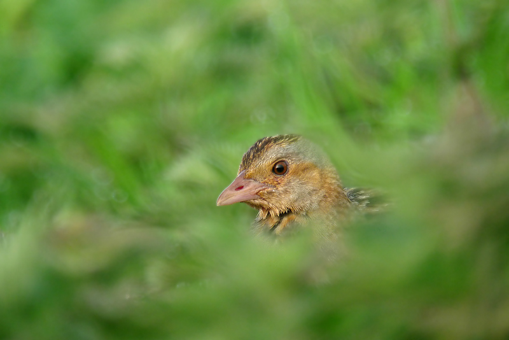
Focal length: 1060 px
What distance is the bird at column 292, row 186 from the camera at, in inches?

17.3in

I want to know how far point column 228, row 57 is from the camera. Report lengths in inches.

21.9in

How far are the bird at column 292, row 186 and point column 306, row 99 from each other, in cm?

5.5cm

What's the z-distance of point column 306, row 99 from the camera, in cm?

47.8cm

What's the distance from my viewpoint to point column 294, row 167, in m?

0.447m

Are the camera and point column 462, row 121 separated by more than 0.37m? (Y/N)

N

